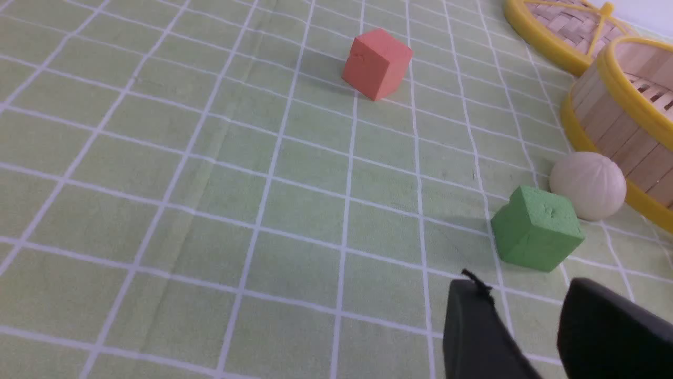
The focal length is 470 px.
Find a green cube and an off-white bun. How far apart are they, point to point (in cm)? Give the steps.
Green cube: pixel (536, 228), depth ≈ 26.8 cm
Off-white bun: pixel (587, 185), depth ≈ 33.0 cm
Offset across the image ≈ 6.6 cm
Depth offset = 33.0 − 26.8 = 6.2 cm
Total distance = √(offset across the image² + depth offset²) = √(6.6² + 6.2²) = 9.1 cm
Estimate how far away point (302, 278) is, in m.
0.238
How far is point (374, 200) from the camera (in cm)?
29.1
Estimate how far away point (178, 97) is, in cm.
29.8
